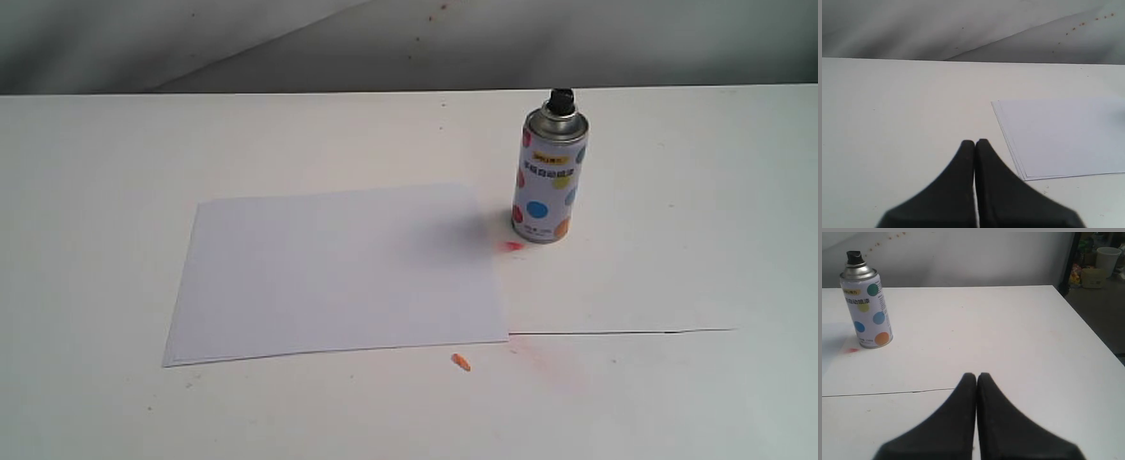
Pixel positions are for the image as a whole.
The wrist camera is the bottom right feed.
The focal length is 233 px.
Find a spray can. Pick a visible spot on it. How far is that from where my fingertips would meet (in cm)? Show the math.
Where the fingertips would meet: at (976, 402), depth ≈ 12.0 cm
Spray can: at (867, 303), depth ≈ 38.8 cm
Ahead = object depth - fingertip depth = 38.8 - 12.0 = 26.8 cm
Right of the fingertips ≈ -17.6 cm
Down from the fingertips ≈ -8.8 cm
Distance = sqrt(ahead^2 + right^2 + down^2) = sqrt(26.8^2 + (-17.6)^2 + (-8.8)^2) = 33.2 cm
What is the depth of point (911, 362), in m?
0.409
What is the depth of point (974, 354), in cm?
43.1
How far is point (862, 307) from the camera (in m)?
0.389
